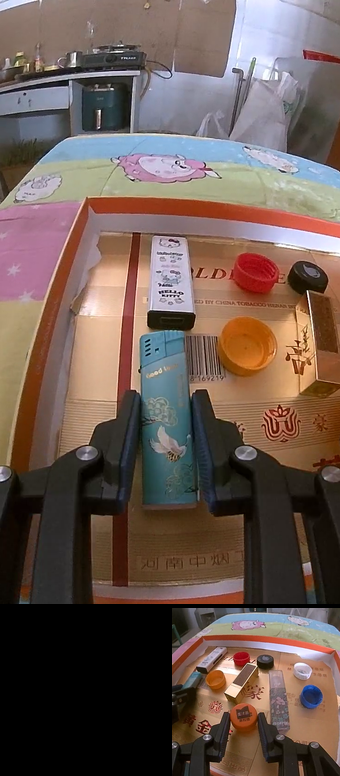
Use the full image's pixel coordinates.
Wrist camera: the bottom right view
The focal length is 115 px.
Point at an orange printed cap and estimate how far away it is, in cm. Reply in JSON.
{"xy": [243, 719], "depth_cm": 11.4}
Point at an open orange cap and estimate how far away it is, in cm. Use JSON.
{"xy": [216, 679], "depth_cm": 17.4}
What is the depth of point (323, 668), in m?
0.17
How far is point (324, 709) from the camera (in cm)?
12.5
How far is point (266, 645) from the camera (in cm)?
21.7
